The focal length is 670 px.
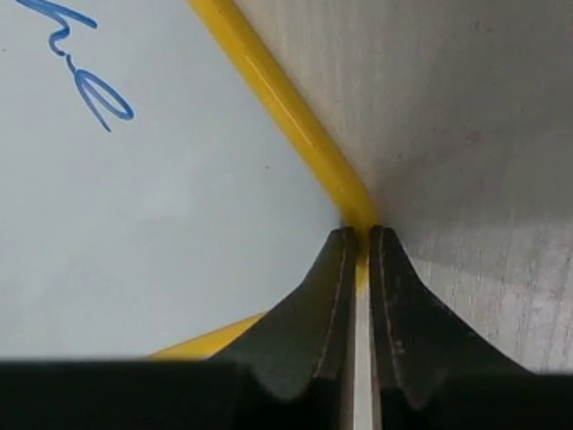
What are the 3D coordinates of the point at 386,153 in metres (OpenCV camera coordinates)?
(0.021, -0.013, 0.139)

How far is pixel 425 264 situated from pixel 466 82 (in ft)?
0.15

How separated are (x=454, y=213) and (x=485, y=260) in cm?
1.3

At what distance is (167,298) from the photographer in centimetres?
20.0

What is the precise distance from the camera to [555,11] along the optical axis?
106 millimetres

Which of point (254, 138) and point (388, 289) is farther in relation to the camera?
point (254, 138)

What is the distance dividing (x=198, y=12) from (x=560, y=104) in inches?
2.97

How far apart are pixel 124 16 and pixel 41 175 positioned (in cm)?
6.5

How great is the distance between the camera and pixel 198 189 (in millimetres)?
170

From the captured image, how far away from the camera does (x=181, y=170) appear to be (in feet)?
0.56

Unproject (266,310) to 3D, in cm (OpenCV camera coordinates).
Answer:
(-0.5, 2.6, 18.4)

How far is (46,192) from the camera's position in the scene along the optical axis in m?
0.20

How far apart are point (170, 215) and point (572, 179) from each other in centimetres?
10.3

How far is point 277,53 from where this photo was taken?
0.14 m

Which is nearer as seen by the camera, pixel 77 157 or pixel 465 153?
pixel 465 153

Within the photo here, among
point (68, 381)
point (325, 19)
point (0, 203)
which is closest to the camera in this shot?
point (68, 381)

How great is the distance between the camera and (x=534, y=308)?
0.14 meters

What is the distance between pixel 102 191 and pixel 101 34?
4.7cm

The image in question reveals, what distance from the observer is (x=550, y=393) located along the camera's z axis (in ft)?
0.10

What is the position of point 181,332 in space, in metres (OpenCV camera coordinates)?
(-0.031, 0.035, 0.208)

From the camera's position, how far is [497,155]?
12.6cm

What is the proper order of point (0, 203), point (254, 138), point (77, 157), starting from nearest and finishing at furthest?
point (254, 138)
point (77, 157)
point (0, 203)
